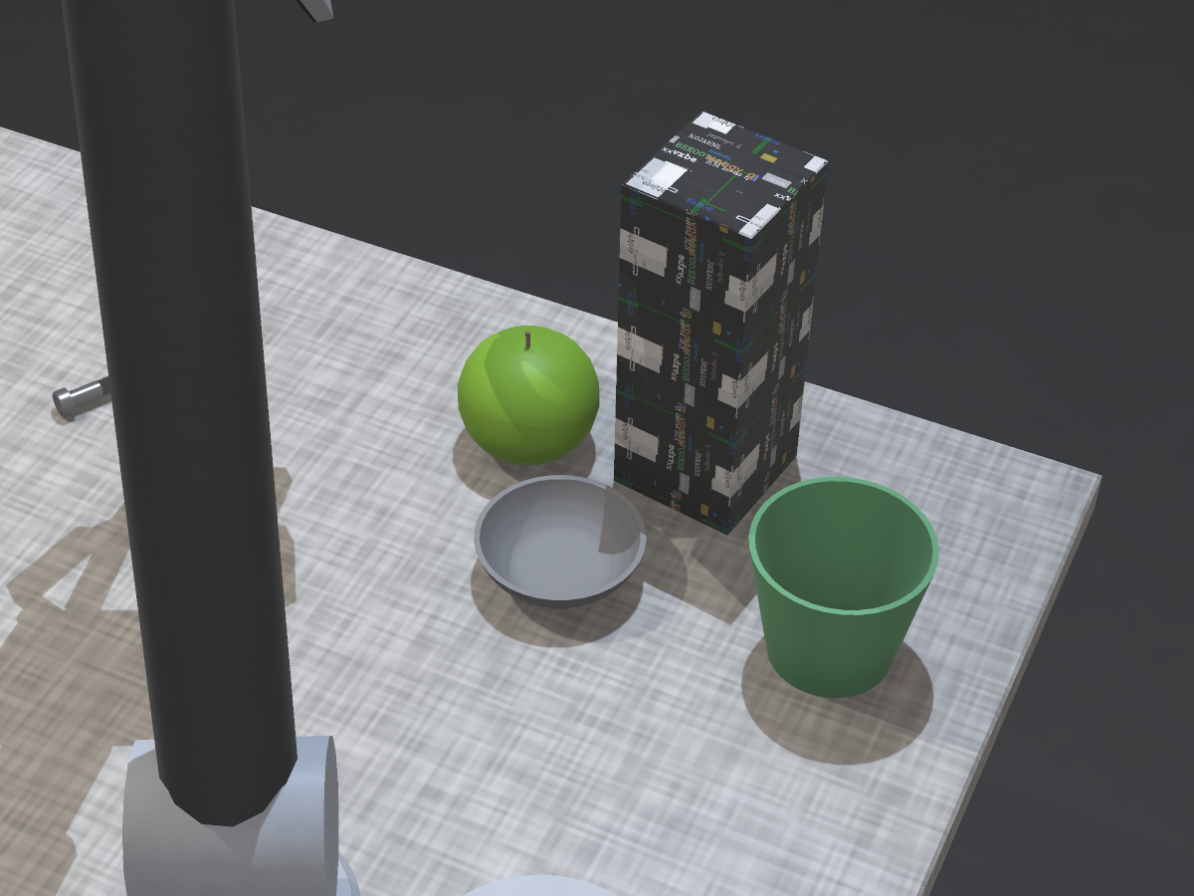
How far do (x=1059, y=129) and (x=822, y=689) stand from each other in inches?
64.24

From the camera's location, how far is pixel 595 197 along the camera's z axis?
2.461 m

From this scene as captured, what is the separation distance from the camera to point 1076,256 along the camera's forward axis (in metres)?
2.398

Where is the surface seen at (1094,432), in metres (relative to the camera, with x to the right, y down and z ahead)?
(0.498, -0.015, 2.198)

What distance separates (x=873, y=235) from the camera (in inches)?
95.26

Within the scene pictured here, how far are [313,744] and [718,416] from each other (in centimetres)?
30.4

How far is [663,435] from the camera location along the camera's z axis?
3.717ft

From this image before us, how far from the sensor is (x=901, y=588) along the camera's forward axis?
1.080 meters

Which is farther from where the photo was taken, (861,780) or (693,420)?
(693,420)

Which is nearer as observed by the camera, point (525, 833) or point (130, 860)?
point (130, 860)

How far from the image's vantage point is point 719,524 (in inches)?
45.25

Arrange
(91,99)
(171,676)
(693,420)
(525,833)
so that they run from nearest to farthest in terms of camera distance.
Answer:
(91,99)
(171,676)
(525,833)
(693,420)

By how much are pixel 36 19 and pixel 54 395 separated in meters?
1.627

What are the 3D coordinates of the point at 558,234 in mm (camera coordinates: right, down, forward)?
(-42, -235, 2413)

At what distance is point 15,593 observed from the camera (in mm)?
1116

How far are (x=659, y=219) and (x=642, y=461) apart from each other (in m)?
0.163

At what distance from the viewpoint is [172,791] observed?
0.865 metres
